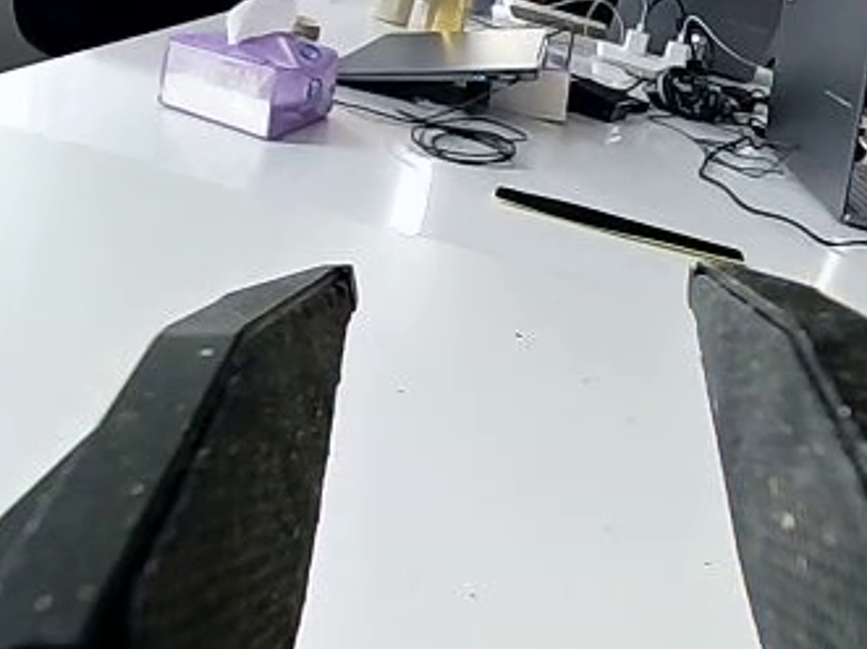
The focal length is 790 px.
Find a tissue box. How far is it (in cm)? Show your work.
Position in the image: (268, 85)
Opposite edges: (247, 131), (250, 40)
Span in pixels = √((250 − 247)² + (131 − 40)²) = 91 px
Physical span ≈ 7.2 cm
Depth = focal length × physical span / span in pixels = 790 × 7.2 / 91 = 62.5 cm
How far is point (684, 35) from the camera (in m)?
1.40
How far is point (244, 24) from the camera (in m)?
0.64
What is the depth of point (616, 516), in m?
0.33
